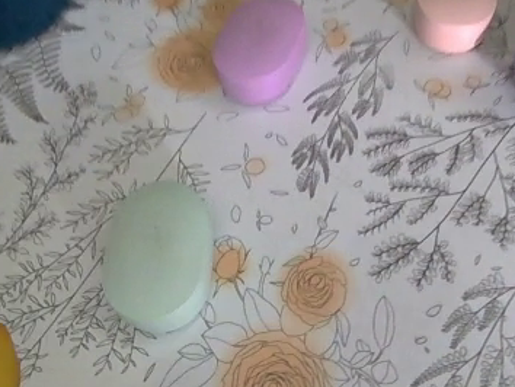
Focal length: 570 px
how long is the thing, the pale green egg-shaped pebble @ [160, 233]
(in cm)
~6.0 cm.
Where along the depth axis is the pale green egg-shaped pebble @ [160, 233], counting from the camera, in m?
~0.223 m.
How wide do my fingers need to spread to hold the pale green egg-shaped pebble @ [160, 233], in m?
~0.041 m.
